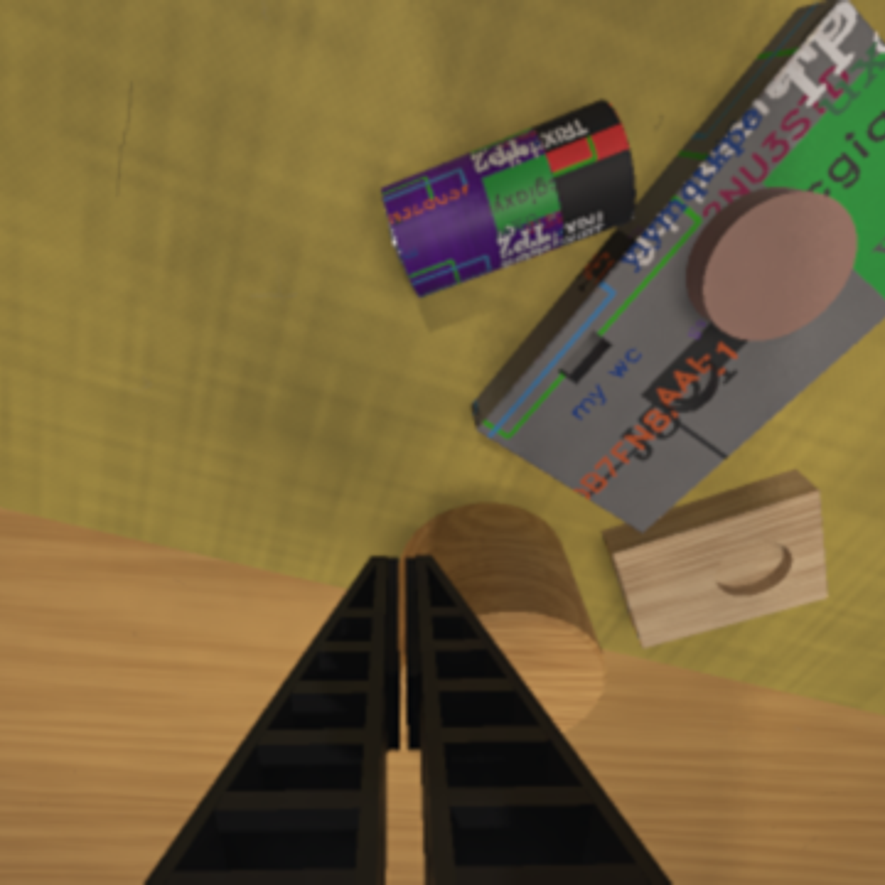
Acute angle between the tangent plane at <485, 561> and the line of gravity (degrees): 0 deg
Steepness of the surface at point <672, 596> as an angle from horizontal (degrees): 0 deg
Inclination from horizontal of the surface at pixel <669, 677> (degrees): 2 deg
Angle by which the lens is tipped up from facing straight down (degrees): 30 deg
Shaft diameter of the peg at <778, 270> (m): 0.03 meters
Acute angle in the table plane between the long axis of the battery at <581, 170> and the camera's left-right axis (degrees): 18 deg
